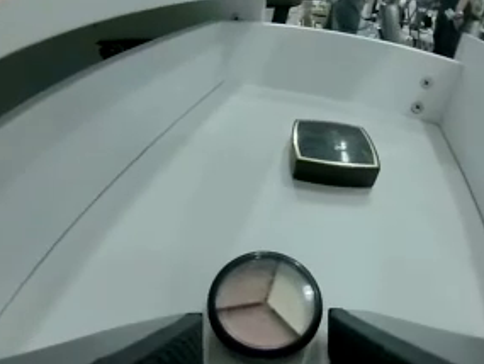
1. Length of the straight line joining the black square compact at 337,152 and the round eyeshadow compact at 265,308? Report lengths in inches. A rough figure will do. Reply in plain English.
The 3D distance between the black square compact at 337,152 and the round eyeshadow compact at 265,308 comes to 5 inches.
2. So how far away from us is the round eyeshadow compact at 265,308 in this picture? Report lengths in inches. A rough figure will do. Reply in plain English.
The distance between the lens and the round eyeshadow compact at 265,308 is 4 inches.
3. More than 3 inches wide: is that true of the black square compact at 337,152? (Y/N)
N
